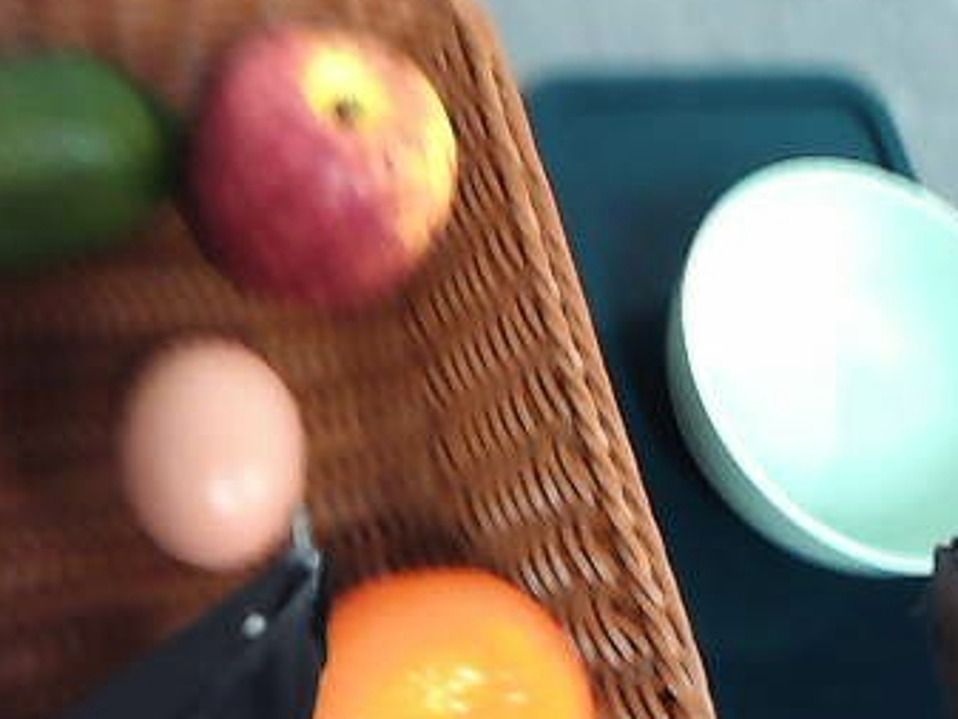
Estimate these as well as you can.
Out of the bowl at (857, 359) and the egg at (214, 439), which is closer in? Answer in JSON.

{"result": "egg"}

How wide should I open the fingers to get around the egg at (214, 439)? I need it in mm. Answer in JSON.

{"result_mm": 44}

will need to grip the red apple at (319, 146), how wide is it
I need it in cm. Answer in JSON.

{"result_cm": 6.8}

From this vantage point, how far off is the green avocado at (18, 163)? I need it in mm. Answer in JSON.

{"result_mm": 320}

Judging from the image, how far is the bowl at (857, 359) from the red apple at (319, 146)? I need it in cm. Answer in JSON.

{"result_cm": 21.8}

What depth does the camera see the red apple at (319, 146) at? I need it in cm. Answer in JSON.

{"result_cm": 33.4}

